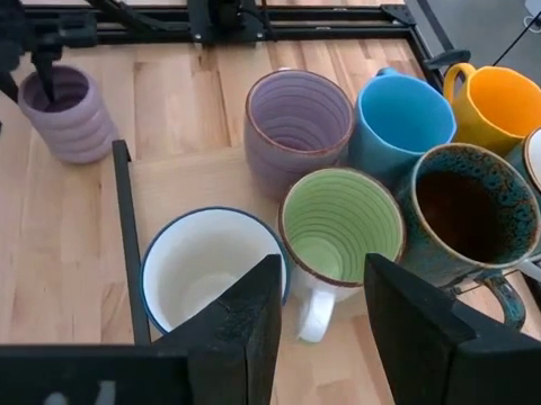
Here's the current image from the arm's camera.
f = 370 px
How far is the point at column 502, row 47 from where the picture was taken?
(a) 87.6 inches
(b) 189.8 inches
(a) 87.6 inches
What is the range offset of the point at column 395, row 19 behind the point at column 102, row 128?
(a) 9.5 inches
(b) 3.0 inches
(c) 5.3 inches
(a) 9.5 inches
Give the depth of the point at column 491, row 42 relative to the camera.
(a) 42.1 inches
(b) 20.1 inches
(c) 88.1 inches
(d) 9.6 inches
(c) 88.1 inches
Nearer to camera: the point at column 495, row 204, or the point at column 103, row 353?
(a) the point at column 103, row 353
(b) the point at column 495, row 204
(a) the point at column 103, row 353
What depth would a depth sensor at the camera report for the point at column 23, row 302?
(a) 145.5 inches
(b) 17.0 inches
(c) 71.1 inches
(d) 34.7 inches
(b) 17.0 inches
